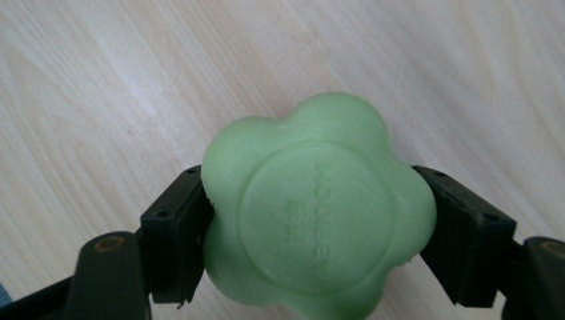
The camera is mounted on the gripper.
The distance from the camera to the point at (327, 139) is 2.7 in.
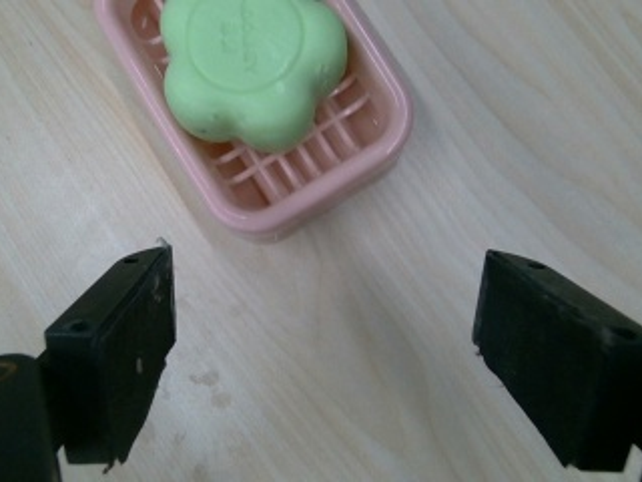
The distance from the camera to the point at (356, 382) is 7.3 in.
